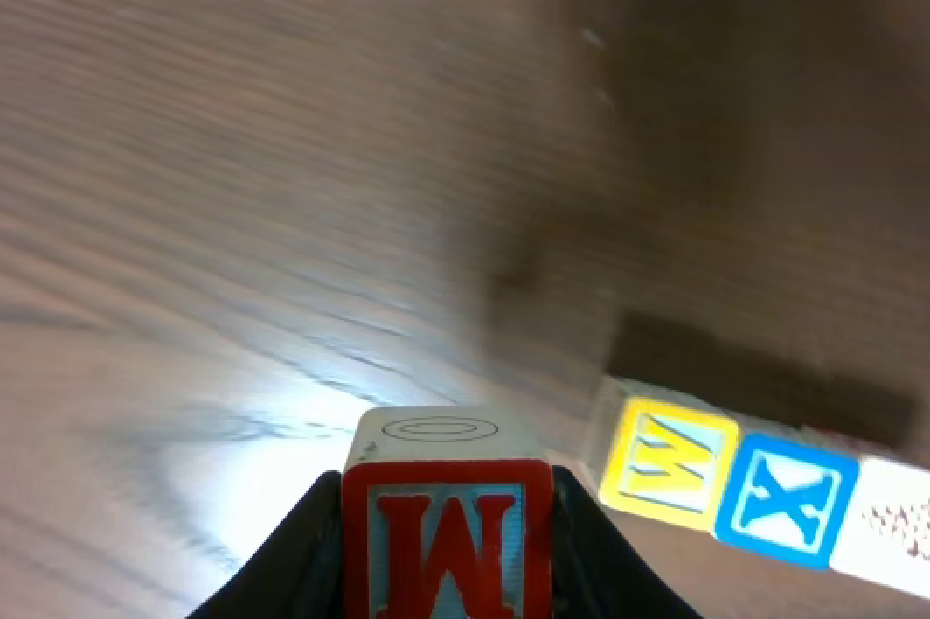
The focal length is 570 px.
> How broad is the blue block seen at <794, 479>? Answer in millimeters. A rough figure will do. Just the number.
29
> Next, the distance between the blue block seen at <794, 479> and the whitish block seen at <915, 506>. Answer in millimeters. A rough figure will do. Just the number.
31
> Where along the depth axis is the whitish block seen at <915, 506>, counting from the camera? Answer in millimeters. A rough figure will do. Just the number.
142
